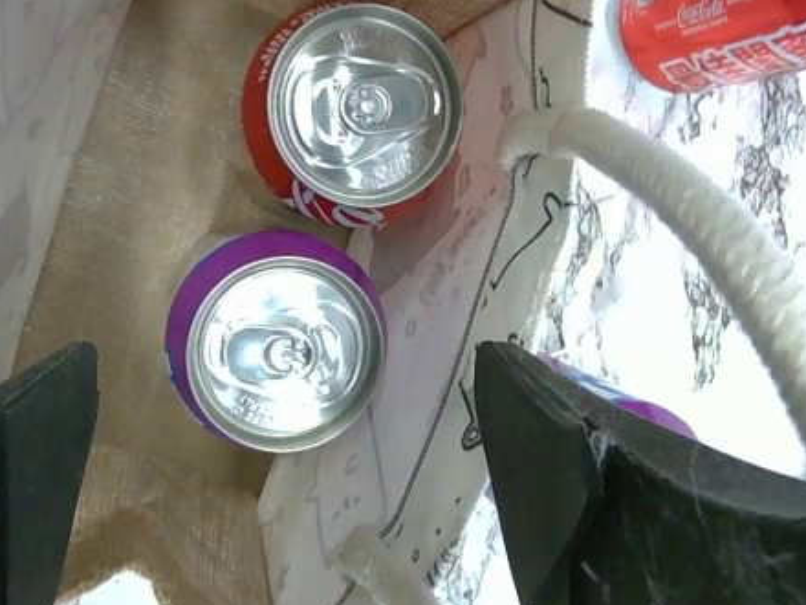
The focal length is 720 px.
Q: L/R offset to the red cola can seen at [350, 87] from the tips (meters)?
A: 0.016 meters right
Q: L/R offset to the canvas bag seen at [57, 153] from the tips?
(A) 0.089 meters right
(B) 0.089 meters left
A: B
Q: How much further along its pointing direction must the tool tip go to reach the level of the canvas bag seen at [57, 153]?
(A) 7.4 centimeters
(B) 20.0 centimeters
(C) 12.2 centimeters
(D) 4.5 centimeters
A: C
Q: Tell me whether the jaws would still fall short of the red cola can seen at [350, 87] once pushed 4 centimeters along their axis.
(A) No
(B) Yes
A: B
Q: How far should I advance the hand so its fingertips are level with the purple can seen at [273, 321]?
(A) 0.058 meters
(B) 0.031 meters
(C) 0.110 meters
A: B
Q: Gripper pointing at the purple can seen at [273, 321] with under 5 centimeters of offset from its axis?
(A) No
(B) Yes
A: B
